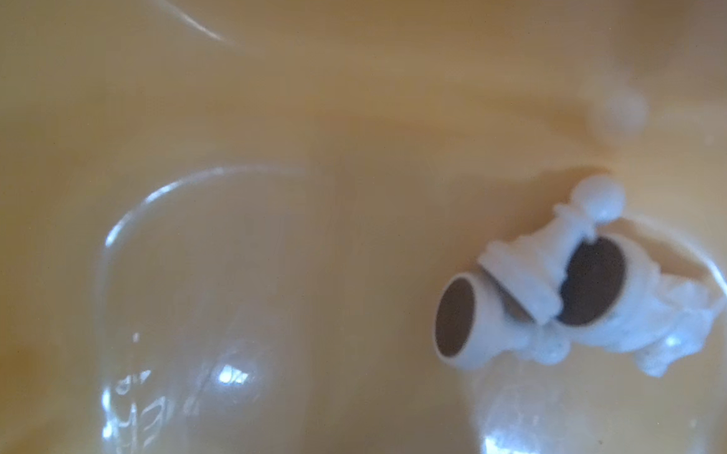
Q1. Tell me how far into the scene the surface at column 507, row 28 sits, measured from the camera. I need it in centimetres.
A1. The camera is 7.2 cm from the surface at column 507, row 28.

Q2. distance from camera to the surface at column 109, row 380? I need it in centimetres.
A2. Looks like 8.6 cm.

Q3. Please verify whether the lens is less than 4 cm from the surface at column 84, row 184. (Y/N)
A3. N

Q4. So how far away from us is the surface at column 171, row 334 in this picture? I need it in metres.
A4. 0.084 m, roughly.

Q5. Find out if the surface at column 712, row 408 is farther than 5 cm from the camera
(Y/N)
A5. Y

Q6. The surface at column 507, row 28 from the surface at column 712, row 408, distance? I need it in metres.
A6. They're about 0.087 m apart.

